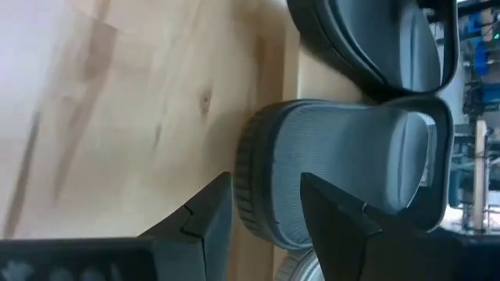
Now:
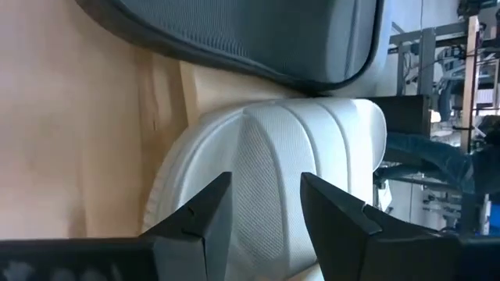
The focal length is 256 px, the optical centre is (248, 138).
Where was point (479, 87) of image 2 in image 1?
[489, 188]
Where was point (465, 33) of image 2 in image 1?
[473, 134]
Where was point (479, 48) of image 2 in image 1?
[487, 151]
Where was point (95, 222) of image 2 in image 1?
out of view
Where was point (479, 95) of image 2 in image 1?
[490, 198]
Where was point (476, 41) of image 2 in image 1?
[484, 144]
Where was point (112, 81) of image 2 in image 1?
hidden
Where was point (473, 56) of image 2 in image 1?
[482, 158]
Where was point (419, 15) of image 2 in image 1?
hidden
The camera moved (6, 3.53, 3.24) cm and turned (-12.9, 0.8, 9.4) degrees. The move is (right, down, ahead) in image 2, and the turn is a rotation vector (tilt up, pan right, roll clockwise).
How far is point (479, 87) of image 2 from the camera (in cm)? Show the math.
Same point in image 1: (489, 188)
Lens distortion: small
Without the rotation = (489, 188) rotated by (12.9, -0.8, -9.4) degrees = (482, 91)
Parallax in y = 91 - 87 = 4 px, too small to triangulate
Depth ≈ 234.6 cm
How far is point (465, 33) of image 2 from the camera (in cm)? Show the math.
Same point in image 1: (473, 134)
Lens distortion: small
Without the rotation = (473, 134) rotated by (12.9, -0.8, -9.4) degrees = (468, 37)
Parallax in y = 37 - 33 = 4 px, too small to triangulate
Depth ≈ 221.9 cm
